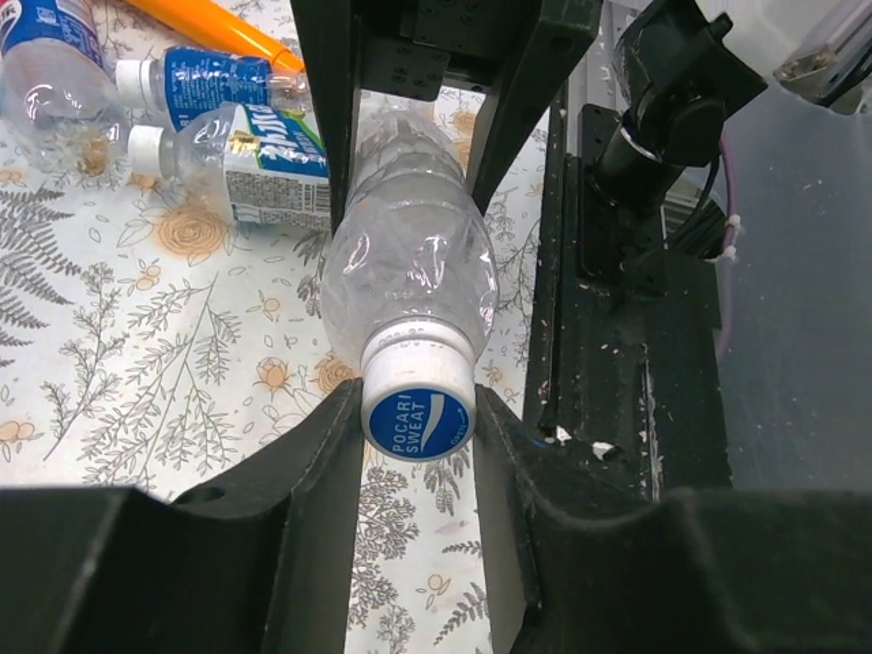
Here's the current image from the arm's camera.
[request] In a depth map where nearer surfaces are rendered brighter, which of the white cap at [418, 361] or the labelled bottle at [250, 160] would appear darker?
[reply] the labelled bottle
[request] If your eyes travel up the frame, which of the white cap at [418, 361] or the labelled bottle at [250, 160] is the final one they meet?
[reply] the labelled bottle
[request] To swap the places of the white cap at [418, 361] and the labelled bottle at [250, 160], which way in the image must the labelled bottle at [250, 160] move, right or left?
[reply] right
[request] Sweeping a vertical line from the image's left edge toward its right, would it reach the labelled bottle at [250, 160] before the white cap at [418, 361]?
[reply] yes
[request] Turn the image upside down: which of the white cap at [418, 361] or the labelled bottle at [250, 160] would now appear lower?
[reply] the labelled bottle
